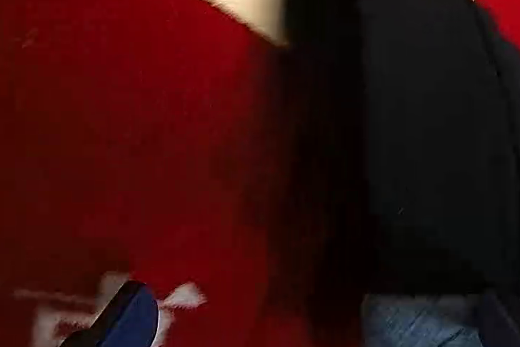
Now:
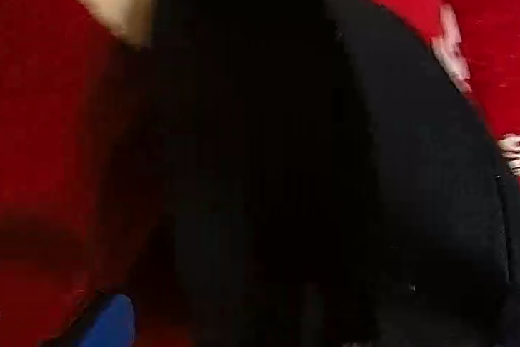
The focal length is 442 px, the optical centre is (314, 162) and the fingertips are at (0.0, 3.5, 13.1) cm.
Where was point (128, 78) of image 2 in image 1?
[282, 76]
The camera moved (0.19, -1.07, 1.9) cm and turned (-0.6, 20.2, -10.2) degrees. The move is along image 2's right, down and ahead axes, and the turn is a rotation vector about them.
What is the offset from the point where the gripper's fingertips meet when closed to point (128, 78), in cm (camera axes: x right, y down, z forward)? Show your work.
Match in image 1: (282, 76)
Lens distortion: too large to triangulate
Depth ~ 12.6 cm
Right of the camera ~ -5.7 cm
Down from the camera ~ -2.6 cm
Offset = (right, down, depth) - fingertips = (-5.7, -2.6, 12.6) - (0.0, 3.5, 13.1) = (-5.7, -6.1, -0.5) cm
Between the fingers? no
